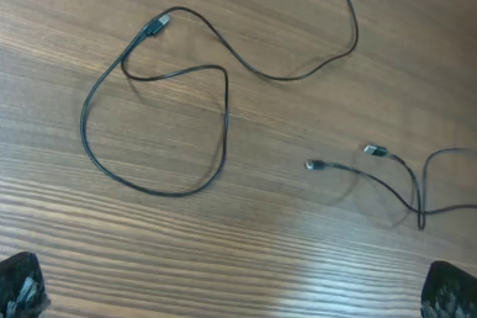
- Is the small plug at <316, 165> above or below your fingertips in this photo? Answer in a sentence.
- The small plug at <316, 165> appears above the fingertips in the photo.
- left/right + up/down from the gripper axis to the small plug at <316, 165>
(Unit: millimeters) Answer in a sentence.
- It's 97 mm to the right and 180 mm down in the gripper's frame.
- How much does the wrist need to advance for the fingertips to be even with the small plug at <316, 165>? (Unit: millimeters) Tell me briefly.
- 362 mm or so.
